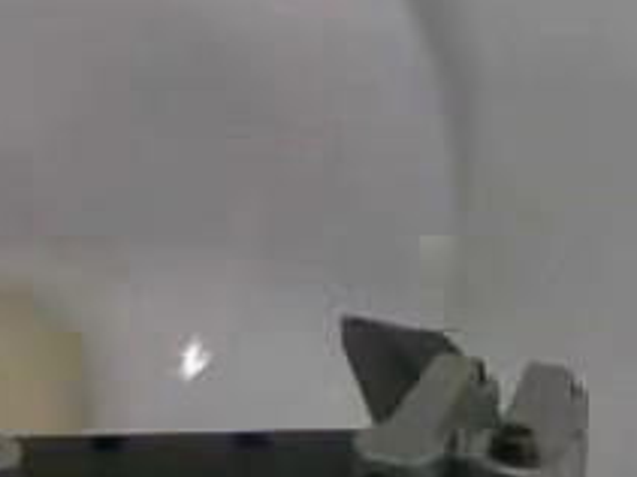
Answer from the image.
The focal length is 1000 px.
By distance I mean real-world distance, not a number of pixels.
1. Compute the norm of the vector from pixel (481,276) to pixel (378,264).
44 mm
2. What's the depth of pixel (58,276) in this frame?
355 mm
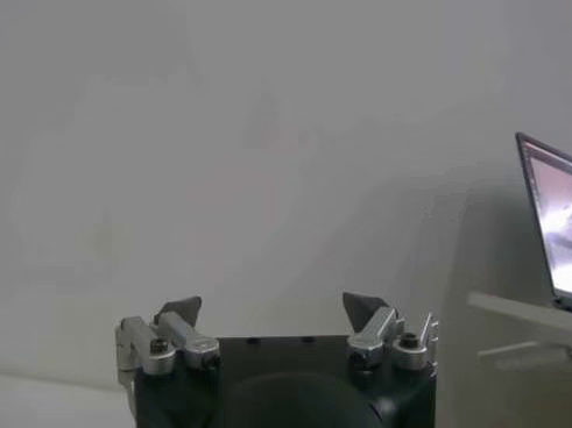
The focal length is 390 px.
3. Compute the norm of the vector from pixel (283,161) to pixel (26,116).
311 mm
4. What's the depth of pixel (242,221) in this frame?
502 mm
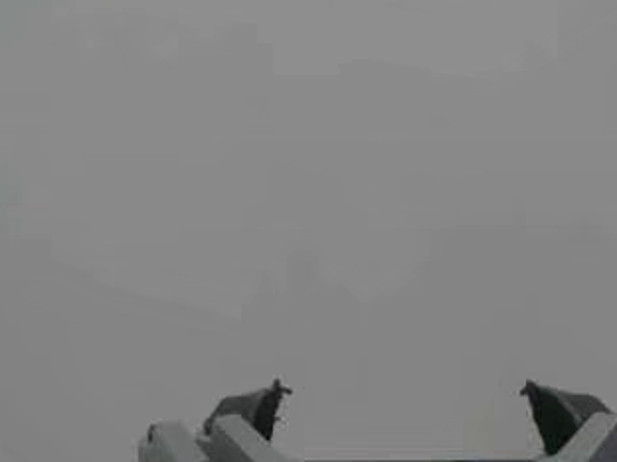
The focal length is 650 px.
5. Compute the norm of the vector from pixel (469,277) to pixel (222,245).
250 mm
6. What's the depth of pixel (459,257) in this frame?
658 mm
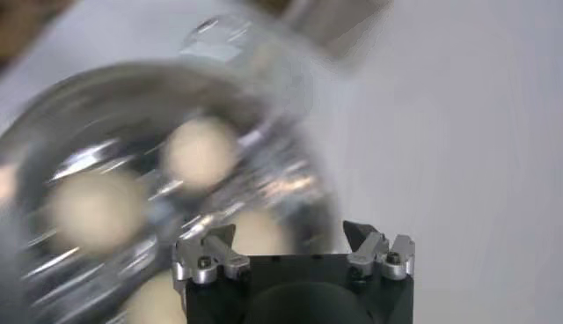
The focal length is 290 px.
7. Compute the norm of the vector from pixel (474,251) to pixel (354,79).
345 mm
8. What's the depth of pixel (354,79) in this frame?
552 mm
